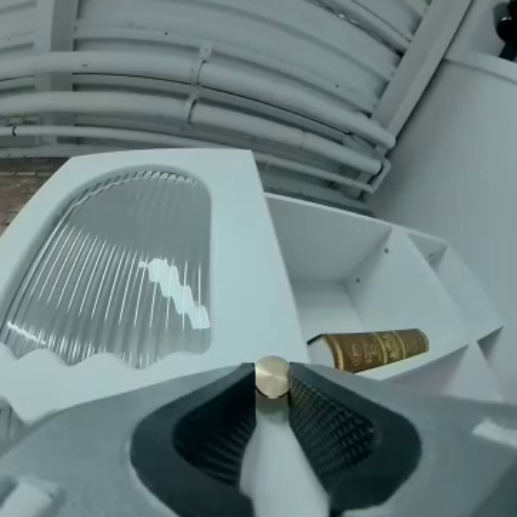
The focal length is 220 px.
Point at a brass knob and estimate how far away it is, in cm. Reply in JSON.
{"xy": [272, 380], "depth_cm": 9.5}
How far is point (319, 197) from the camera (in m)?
1.231
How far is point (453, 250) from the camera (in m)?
0.602
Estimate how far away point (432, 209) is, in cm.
98.3
